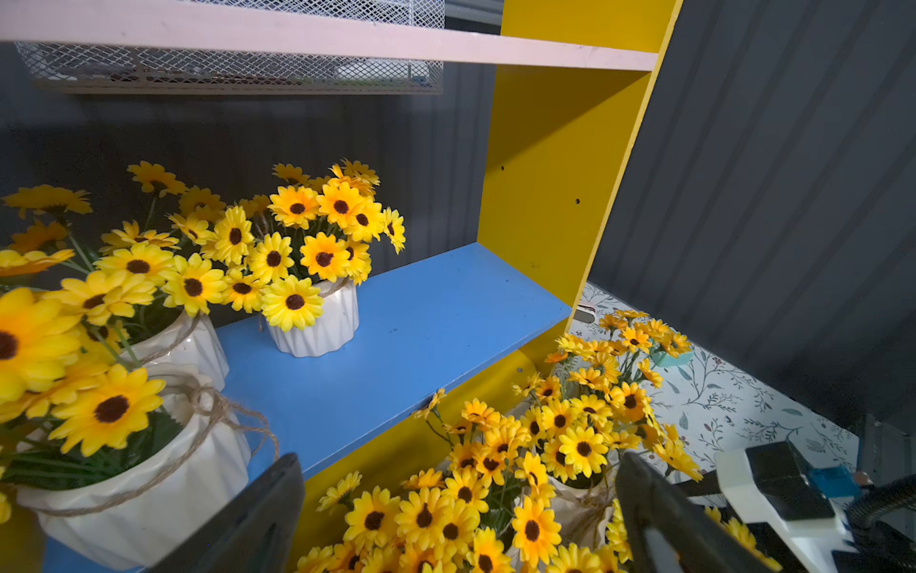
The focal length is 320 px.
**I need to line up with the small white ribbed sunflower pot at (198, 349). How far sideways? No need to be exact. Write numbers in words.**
Left: twenty-one centimetres

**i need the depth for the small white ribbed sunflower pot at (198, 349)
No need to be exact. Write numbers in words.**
Twenty-six centimetres

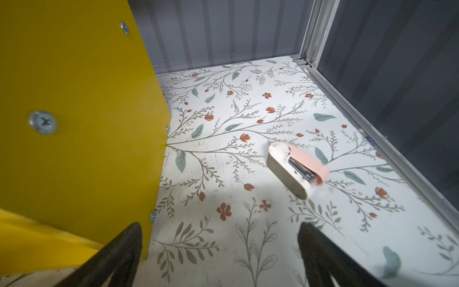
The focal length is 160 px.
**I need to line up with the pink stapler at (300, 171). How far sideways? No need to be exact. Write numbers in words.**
Right: nine centimetres

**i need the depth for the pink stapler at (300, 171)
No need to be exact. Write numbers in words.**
Eighteen centimetres

